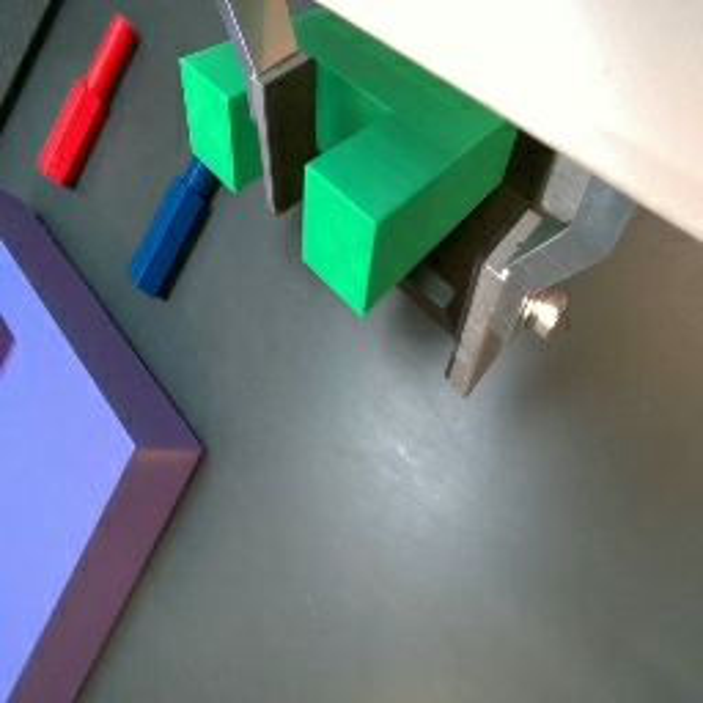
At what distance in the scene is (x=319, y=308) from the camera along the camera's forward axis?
235 millimetres

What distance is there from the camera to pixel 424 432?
0.679ft

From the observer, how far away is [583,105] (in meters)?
0.065

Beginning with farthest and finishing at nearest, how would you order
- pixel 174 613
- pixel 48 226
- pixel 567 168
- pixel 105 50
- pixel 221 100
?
pixel 48 226
pixel 105 50
pixel 174 613
pixel 567 168
pixel 221 100

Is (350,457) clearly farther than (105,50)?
No

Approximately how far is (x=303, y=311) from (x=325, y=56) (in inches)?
3.84

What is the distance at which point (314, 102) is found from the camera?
0.159m

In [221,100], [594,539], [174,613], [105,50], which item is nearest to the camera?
[221,100]

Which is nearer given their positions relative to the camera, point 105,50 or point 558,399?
point 558,399

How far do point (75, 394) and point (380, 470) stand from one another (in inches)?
6.19

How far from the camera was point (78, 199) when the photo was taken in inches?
12.52

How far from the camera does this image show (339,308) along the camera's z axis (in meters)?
0.231

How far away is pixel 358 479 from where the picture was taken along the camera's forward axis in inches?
8.48

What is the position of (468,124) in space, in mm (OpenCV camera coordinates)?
(48, -66, 164)

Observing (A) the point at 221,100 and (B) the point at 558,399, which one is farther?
(B) the point at 558,399

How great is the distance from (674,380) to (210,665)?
245 millimetres

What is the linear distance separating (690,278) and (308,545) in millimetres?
193

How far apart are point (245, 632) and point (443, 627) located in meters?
0.104

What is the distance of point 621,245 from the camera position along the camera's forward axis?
187 mm

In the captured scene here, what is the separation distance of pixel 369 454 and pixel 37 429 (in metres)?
0.175

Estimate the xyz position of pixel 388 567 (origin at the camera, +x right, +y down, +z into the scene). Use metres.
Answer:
(0.022, 0.076, 0.205)

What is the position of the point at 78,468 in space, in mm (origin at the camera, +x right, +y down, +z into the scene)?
(-131, 42, 210)

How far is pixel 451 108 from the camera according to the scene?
0.552 feet
